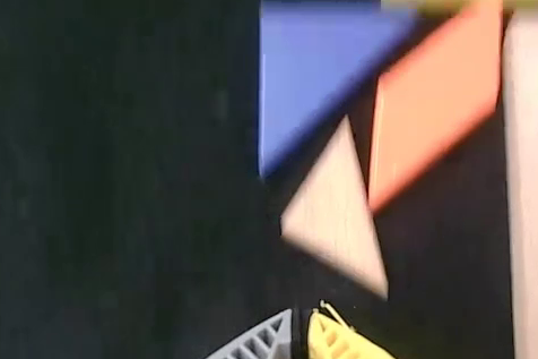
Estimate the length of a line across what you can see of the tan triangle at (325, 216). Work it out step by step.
True size ≈ 2.6 cm
Edge pixels: (282, 227), (366, 207)
Size in pixels = √((366 - 282)² + (227 - 207)²) = 86 px
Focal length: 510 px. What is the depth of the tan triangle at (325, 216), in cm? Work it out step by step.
Distance = focal length × true size / size in pixels = 510 × 2.6 / 86 = 15.4 cm
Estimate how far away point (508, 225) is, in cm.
15.0
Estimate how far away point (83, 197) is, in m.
0.15
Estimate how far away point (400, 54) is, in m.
0.16
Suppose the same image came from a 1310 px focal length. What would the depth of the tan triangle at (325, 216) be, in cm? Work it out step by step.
Distance = focal length × true size / size in pixels = 1310 × 2.6 / 86 = 39.6 cm
